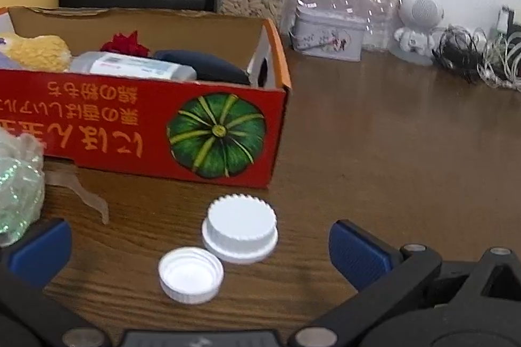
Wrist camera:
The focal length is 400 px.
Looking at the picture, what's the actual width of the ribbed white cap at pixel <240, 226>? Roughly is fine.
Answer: around 4 cm
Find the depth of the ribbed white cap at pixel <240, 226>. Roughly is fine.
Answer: around 20 cm
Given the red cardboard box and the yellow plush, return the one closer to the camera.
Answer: the red cardboard box
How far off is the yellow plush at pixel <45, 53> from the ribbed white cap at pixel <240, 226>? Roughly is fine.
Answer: around 26 cm
